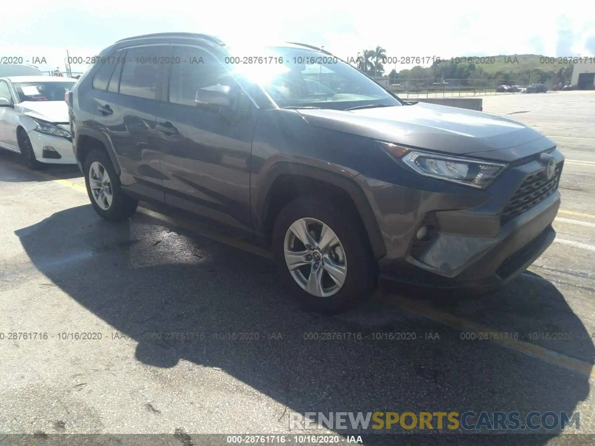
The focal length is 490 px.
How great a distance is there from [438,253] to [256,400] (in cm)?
129

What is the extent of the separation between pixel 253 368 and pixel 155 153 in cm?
235

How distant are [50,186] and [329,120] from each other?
5.97 m

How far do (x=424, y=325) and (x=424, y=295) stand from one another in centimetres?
56

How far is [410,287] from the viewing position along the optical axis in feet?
9.55

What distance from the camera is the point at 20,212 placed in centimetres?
621

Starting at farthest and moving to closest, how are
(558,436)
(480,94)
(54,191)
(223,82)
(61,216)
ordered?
1. (480,94)
2. (54,191)
3. (61,216)
4. (223,82)
5. (558,436)

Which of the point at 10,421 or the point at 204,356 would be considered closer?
the point at 10,421

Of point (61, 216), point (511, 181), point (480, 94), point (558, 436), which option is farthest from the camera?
point (480, 94)

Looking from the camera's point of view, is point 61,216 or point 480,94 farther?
point 480,94

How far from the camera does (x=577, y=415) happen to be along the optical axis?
2488 mm

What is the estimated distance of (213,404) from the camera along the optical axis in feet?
8.65

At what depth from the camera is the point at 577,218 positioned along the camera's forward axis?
5.45m

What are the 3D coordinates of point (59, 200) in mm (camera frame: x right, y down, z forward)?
(-3247, -303, 6750)

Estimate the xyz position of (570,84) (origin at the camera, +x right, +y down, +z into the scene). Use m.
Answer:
(42.23, -21.41, 76.25)

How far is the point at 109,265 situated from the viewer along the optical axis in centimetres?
450

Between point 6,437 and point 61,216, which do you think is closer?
point 6,437

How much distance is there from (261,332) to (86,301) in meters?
1.49

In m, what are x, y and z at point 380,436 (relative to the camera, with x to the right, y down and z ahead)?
(0.40, 1.05, 2.42)

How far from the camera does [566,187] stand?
6852 mm

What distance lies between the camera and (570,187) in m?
6.86

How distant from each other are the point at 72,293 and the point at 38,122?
18.3 feet

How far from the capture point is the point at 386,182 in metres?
2.84
